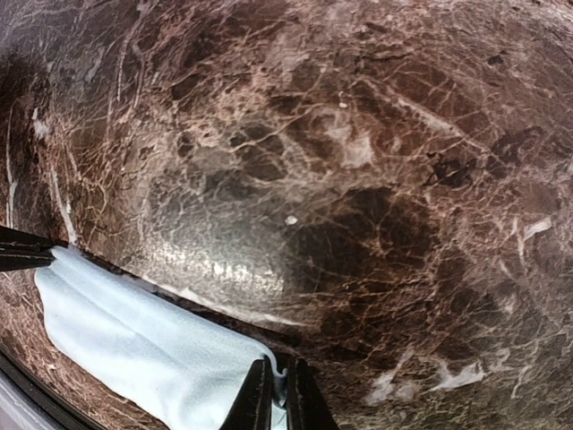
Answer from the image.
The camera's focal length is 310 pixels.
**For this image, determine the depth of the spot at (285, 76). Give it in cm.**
That's 8.4 centimetres.

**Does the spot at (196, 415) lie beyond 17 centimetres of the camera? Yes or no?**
No

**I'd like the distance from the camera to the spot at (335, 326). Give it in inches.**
3.6 inches.

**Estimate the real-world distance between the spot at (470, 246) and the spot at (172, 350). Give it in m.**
It's about 0.110 metres.

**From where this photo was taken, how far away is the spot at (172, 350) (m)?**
About 0.106 metres from the camera.

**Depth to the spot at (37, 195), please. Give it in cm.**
I'd estimate 12.0 centimetres.

